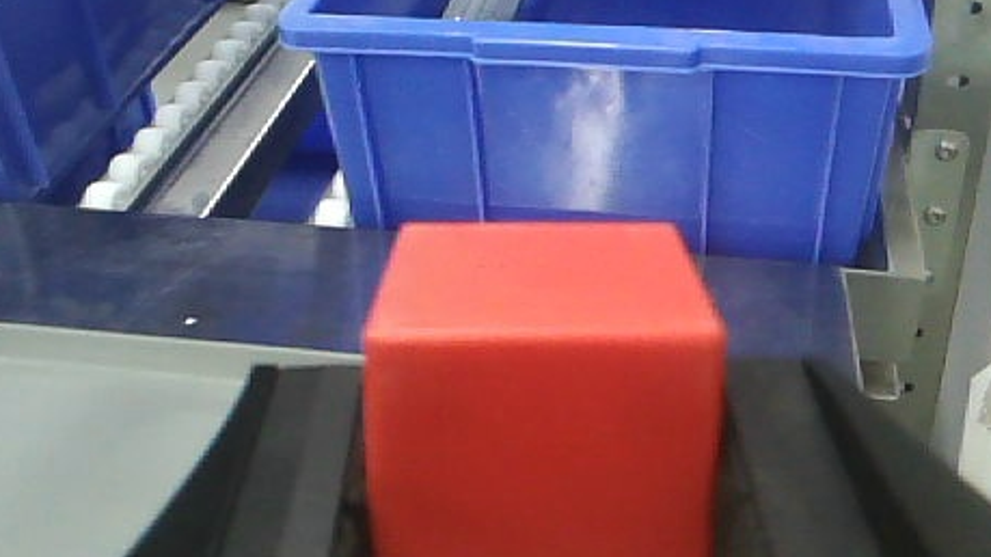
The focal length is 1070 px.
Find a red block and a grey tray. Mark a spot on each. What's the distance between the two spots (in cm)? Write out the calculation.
Red block: pixel (542, 417), depth ~ 10.1 cm
Grey tray: pixel (20, 484), depth ~ 45.1 cm
Offset across the image ~ 24.4 cm
Depth offset = 45.1 - 10.1 = 35.0 cm
Total distance = sqrt(offset across the image**2 + depth offset**2) = sqrt(24.4**2 + 35.0**2) = 42.7 cm
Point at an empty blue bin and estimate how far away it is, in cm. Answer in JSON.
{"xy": [614, 31], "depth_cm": 55.3}
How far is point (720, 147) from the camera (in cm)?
57.7
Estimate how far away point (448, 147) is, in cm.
61.1
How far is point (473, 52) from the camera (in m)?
0.56
